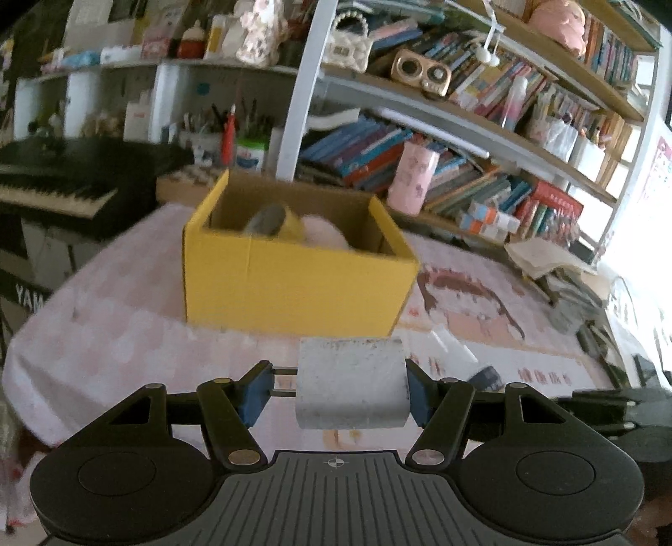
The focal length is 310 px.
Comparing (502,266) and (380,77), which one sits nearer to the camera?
(380,77)

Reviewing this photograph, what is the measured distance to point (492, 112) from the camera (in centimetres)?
62.9

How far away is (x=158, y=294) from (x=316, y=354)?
29.4 centimetres

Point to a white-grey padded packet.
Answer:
[352, 387]

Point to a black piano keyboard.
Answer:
[51,198]

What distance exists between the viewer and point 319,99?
0.800 m

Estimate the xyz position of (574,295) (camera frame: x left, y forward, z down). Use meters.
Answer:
(-0.566, 0.595, 0.015)

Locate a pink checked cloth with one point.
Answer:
(105,319)

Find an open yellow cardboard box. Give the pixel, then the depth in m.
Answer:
(294,286), 0.304 m

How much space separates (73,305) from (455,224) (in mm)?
820

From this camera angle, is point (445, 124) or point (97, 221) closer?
point (97, 221)

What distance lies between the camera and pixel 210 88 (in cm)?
78.2

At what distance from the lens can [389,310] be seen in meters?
0.343

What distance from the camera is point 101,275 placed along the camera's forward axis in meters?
0.329

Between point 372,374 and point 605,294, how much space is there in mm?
784

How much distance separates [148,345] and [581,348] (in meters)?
0.747

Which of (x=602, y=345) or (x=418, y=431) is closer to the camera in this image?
(x=418, y=431)

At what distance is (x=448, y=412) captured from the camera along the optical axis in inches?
3.08

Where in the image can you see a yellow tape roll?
[275,221]

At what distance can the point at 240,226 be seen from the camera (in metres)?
0.468

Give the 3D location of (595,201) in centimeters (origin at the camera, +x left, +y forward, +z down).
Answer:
(-97.7, 85.5, -33.4)

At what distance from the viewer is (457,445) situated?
0.063m
